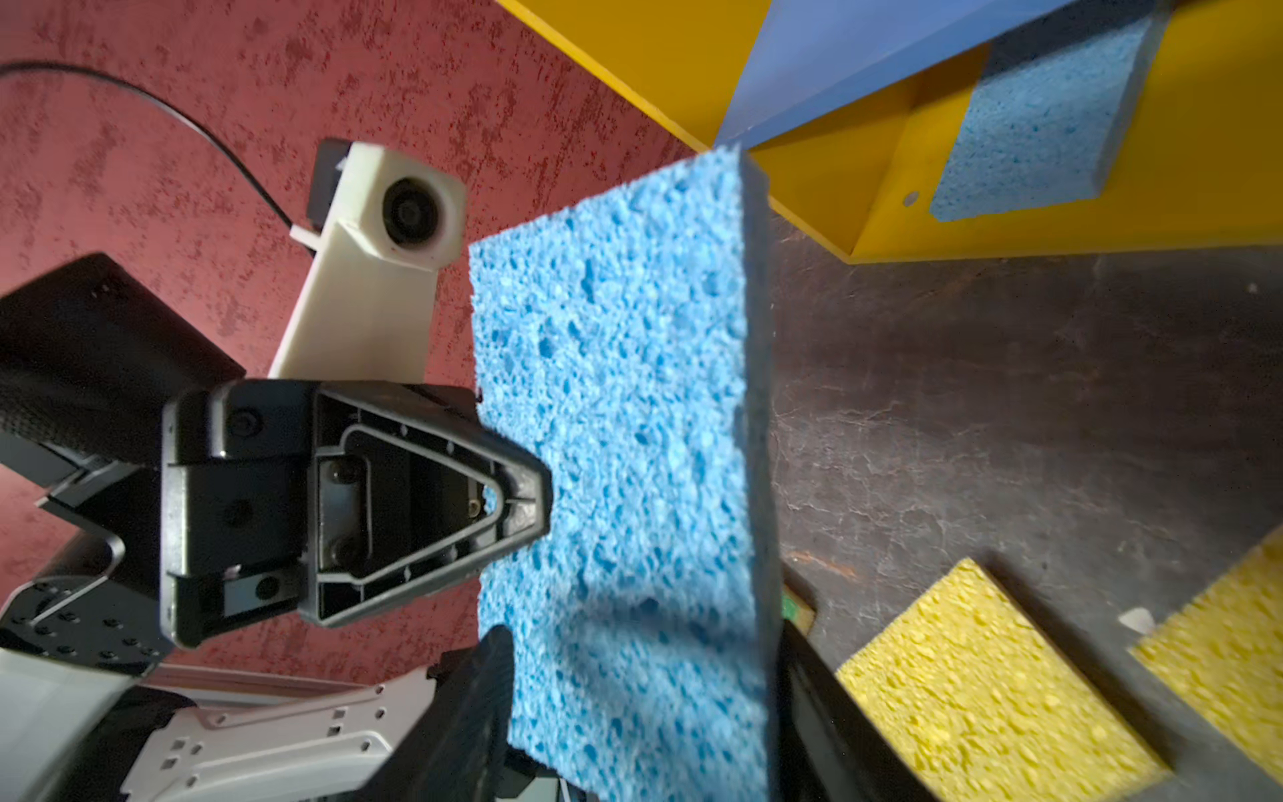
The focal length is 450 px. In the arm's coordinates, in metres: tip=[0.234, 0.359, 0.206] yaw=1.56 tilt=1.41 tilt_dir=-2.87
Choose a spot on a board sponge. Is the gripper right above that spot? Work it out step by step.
Board sponge: at (991, 716)
Going straight down, the gripper lands at: (626, 646)
Gap right in the picture ~ -0.018 m (measured in the arm's xy plane; from this camera angle, the point appears right of the landing spot)
Gap up in the picture ~ 0.007 m (measured in the arm's xy plane; from this camera angle, the point appears below the landing spot)
Picture right, in the arm's axes = (cos(yaw), sin(yaw)) = (cos(1.56), sin(1.56)) = (0.011, 1.000)
Picture up, in the arm's axes = (-sin(yaw), cos(yaw)) = (-1.000, 0.011)
Move = gap right * picture right + gap up * picture up = -0.018 * (0.011, 1.000) + 0.007 * (-1.000, 0.011) = (-0.007, -0.018) m
Target = tip + move = (0.234, 0.359) + (-0.007, -0.018) = (0.227, 0.341) m
Distance to move = sqrt((-0.007)**2 + (-0.018)**2) = 0.019 m
Lined up (within 0.02 m)? 0.019 < 0.02, so yes
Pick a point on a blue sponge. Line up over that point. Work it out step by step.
Blue sponge: at (1058, 90)
Going straight down, the gripper lands at: (626, 646)
Gap right in the picture ~ 0.147 m
Gap up in the picture ~ 0.222 m
Picture right, in the arm's axes = (cos(yaw), sin(yaw)) = (cos(1.56), sin(1.56)) = (0.011, 1.000)
Picture up, in the arm's axes = (-sin(yaw), cos(yaw)) = (-1.000, 0.011)
Move = gap right * picture right + gap up * picture up = 0.147 * (0.011, 1.000) + 0.222 * (-1.000, 0.011) = (-0.220, 0.149) m
Target = tip + move = (0.234, 0.359) + (-0.220, 0.149) = (0.014, 0.508) m
Distance to move = sqrt((-0.220)**2 + 0.149**2) = 0.266 m
Lined up before the move (within 0.02 m)? 0.266 >= 0.02, so no
